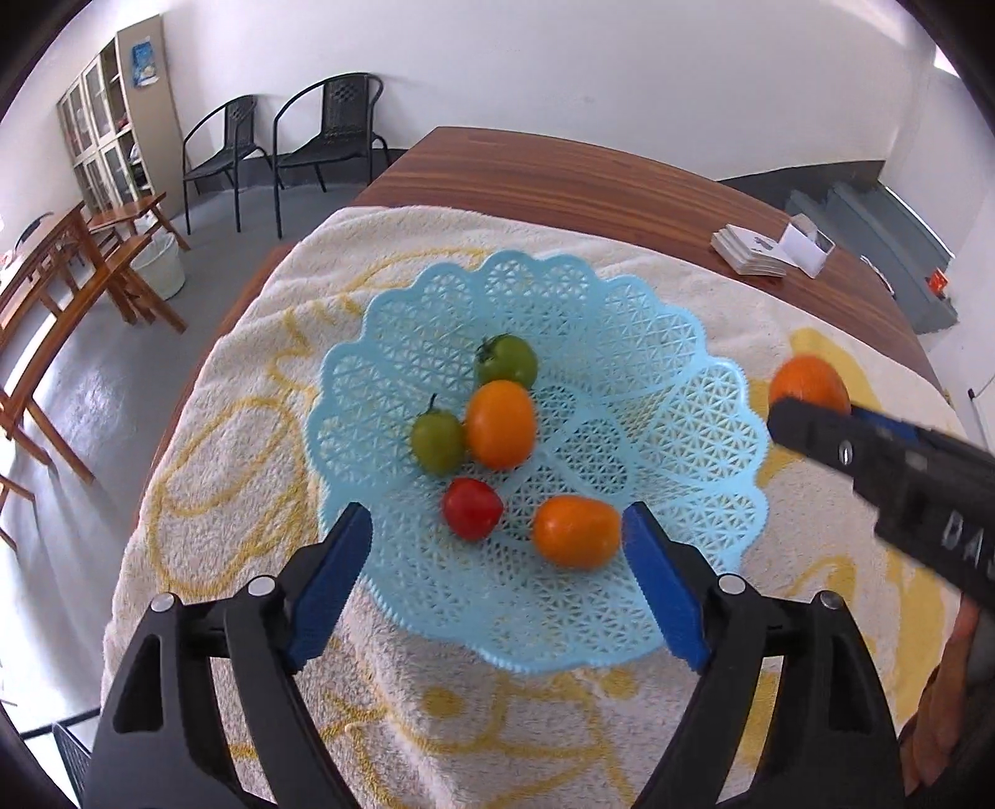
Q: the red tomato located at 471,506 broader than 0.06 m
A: no
